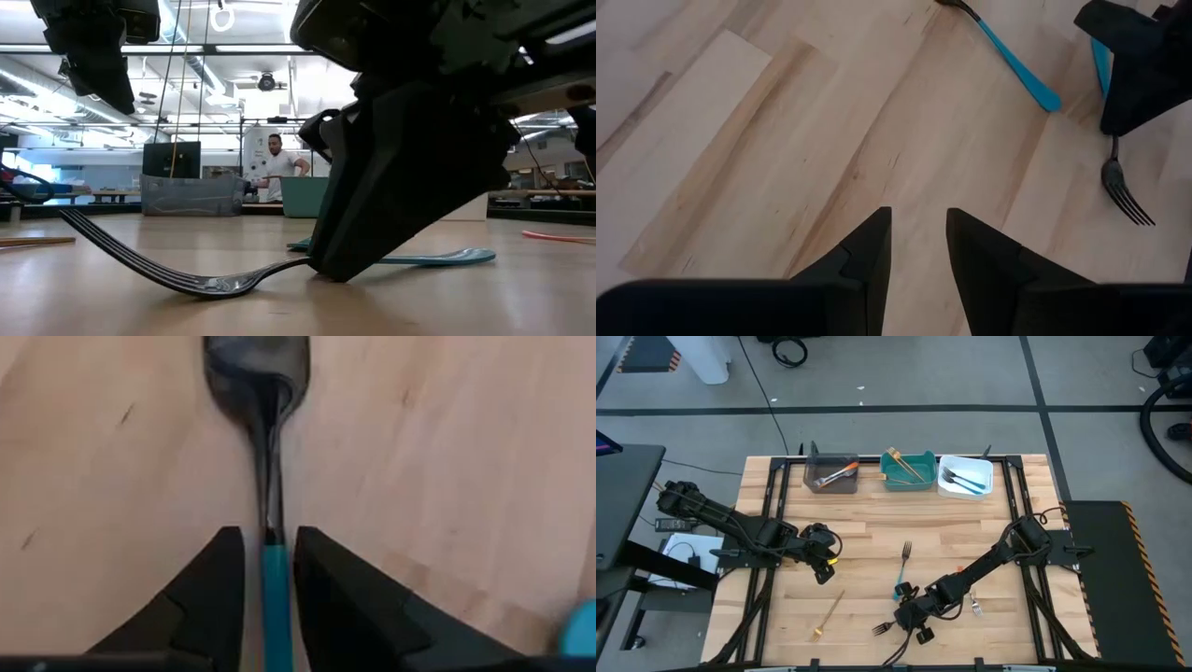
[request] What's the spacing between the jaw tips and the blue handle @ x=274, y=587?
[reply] 14 millimetres
